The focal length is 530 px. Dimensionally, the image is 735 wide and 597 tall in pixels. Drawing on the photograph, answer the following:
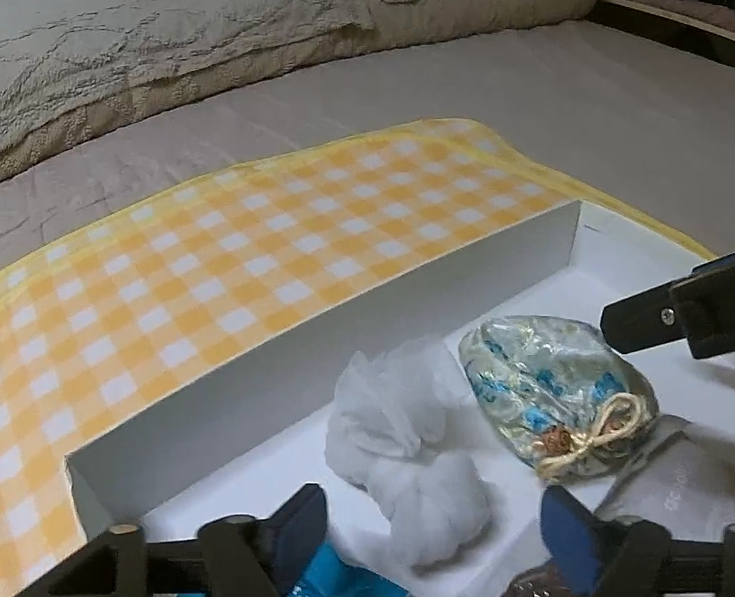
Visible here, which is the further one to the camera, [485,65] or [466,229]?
[485,65]

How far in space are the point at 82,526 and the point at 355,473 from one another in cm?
9.9

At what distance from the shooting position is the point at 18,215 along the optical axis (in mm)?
449

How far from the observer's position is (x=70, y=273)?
0.347 metres

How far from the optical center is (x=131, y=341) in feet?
0.945

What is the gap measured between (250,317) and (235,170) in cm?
20.5

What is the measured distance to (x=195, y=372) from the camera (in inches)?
10.50

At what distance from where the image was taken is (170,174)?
0.469 metres

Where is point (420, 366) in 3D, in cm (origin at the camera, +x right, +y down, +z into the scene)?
(2.1, 2.7, 20.8)

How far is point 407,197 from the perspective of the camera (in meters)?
0.415

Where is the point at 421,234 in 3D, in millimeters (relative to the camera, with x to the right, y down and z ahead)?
(37, -45, 370)

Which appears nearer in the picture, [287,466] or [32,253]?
[287,466]

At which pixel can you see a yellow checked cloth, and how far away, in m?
[153, 269], 0.342 m

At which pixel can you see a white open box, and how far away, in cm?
[322, 337], 22.5 cm

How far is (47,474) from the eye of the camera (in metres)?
0.217

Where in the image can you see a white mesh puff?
(393, 416)

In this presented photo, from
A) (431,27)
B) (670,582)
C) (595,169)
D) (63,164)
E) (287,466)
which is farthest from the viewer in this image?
(431,27)

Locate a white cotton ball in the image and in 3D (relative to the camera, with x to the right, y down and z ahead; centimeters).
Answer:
(436, 514), at (2.3, 7.3, 16.7)

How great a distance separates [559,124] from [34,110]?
0.651m

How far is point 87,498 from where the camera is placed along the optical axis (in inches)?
6.41
